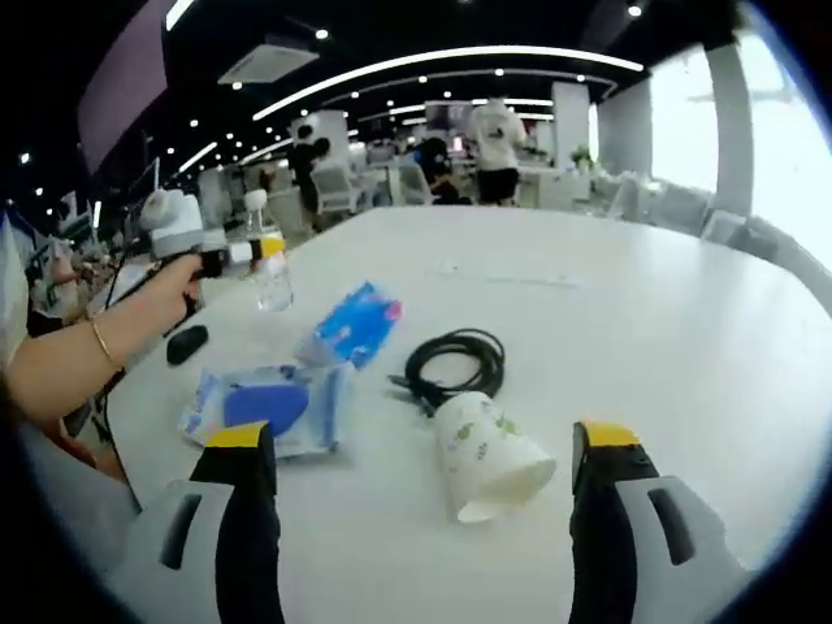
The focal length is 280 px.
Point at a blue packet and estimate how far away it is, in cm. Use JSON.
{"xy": [355, 323], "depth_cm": 34.2}
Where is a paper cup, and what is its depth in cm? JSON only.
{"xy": [490, 455], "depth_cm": 13.9}
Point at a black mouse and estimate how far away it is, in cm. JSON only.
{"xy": [186, 342], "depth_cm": 33.5}
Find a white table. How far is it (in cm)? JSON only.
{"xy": [624, 299], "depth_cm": 36.0}
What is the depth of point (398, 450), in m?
0.209
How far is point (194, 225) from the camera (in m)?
0.213
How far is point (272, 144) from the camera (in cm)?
414.4
